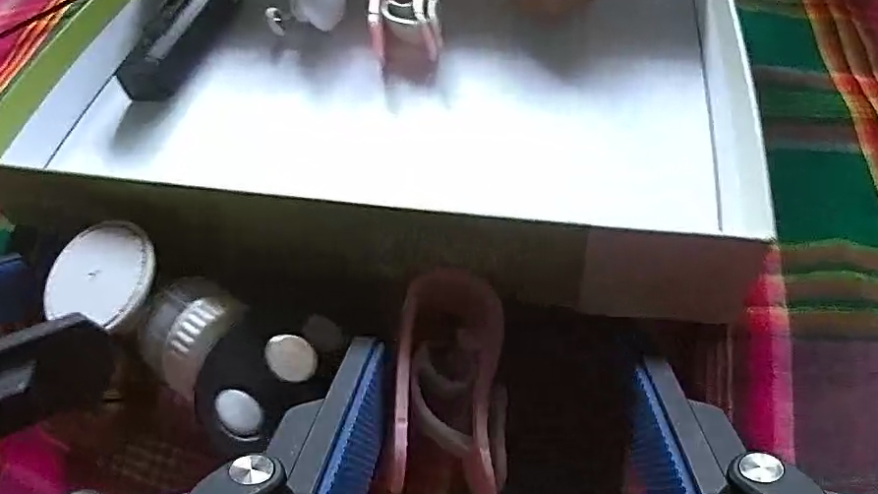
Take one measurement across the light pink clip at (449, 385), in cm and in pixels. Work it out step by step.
True size ≈ 2.3 cm
Endpoints: (395, 380), (506, 392)
Size in pixels = √((506 - 395)² + (392 - 380)²) = 112 px
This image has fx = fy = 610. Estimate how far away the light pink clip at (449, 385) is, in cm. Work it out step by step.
Depth = focal length · true size / size in pixels = 610 · 2.3 / 112 = 12.5 cm
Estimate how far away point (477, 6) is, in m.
0.221
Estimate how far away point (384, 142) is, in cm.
18.2
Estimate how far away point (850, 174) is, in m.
0.162
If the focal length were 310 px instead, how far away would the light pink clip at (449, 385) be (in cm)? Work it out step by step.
Depth = focal length · true size / size in pixels = 310 · 2.3 / 112 = 6.4 cm
